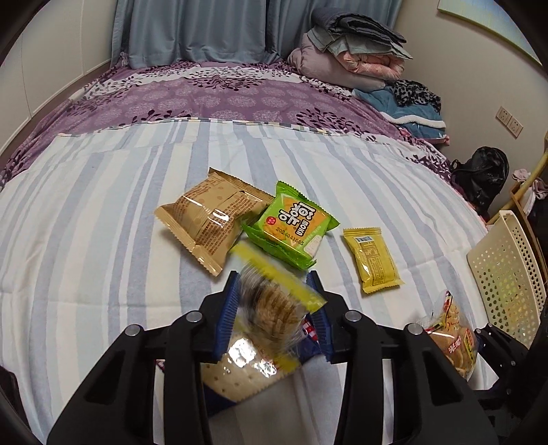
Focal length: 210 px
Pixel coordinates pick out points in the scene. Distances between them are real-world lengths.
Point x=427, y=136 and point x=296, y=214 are 116.3 cm apart.
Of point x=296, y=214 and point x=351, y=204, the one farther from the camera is point x=351, y=204.
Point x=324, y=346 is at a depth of 7.0 cm.
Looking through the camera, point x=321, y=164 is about 31.9 cm away.
